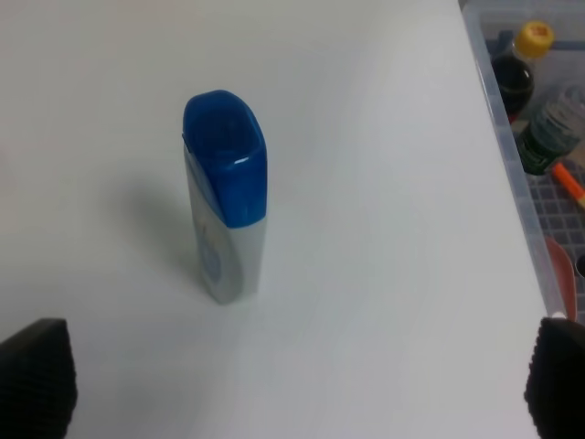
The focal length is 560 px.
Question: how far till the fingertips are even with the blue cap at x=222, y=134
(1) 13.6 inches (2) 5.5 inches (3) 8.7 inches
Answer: (2) 5.5 inches

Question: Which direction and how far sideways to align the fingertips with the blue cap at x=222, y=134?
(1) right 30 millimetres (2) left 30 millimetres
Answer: (2) left 30 millimetres

